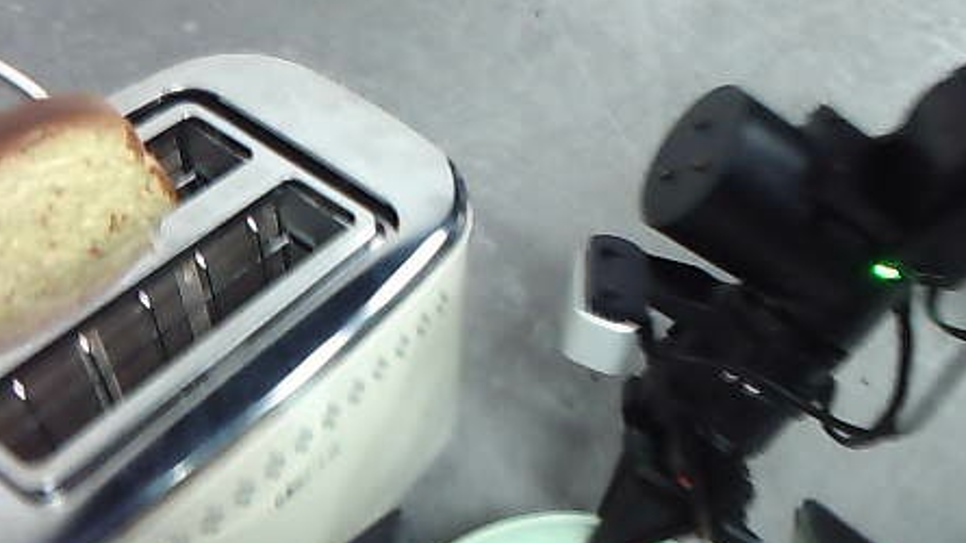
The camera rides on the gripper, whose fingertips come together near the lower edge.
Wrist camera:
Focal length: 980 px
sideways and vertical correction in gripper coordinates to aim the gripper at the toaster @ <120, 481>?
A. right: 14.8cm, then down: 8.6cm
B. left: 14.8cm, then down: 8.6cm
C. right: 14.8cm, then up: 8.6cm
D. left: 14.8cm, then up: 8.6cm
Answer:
B. left: 14.8cm, then down: 8.6cm
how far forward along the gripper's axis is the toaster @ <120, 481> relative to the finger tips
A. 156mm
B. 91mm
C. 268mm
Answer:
A. 156mm
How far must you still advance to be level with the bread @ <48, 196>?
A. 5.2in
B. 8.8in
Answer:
B. 8.8in
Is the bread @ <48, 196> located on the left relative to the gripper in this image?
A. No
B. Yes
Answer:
B. Yes
